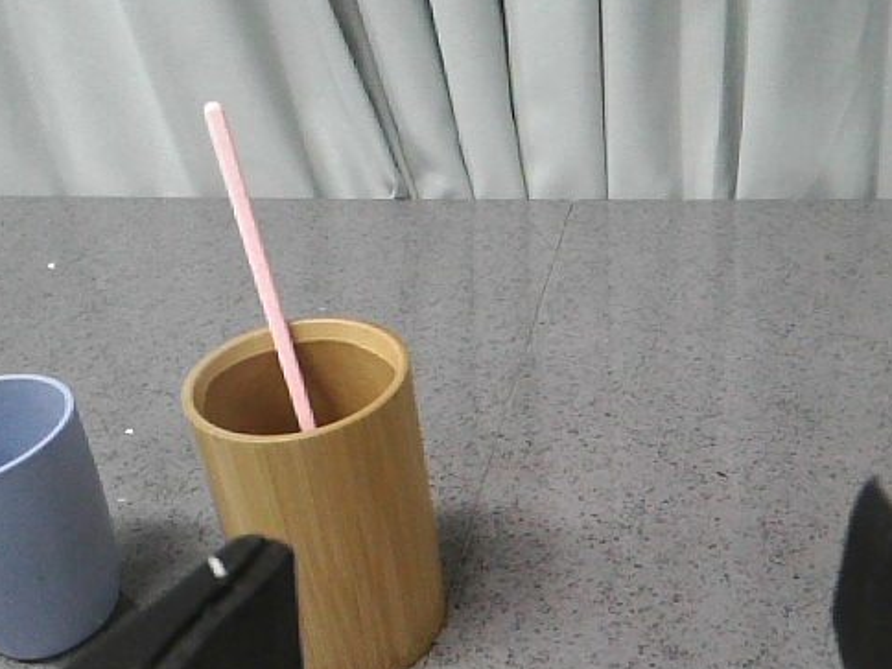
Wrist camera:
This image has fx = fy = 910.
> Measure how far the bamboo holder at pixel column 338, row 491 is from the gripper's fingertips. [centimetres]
I'd put it at 21.5 centimetres.
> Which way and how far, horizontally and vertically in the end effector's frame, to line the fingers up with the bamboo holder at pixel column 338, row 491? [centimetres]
In the gripper's frame, pointing the fingers straight at the bamboo holder at pixel column 338, row 491 calls for a shift of 7.6 centimetres to the left and 8.8 centimetres down.
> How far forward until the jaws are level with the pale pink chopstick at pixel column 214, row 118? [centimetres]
25.4 centimetres from the fingertips.
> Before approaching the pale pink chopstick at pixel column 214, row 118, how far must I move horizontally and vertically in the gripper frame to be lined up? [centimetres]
In the gripper's own frame, pointing the fingers straight at the pale pink chopstick at pixel column 214, row 118 calls for a shift of 12.9 centimetres to the left and 3.0 centimetres up.
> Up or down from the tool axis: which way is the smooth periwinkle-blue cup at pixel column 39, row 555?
For pointing at the smooth periwinkle-blue cup at pixel column 39, row 555, the required vertical shift in the gripper's own frame is down.
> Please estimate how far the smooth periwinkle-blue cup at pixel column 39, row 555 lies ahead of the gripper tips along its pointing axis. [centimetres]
21.2 centimetres in the pointing direction.
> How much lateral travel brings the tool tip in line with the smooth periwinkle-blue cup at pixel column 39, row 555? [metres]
For the smooth periwinkle-blue cup at pixel column 39, row 555: 0.204 metres to the left.
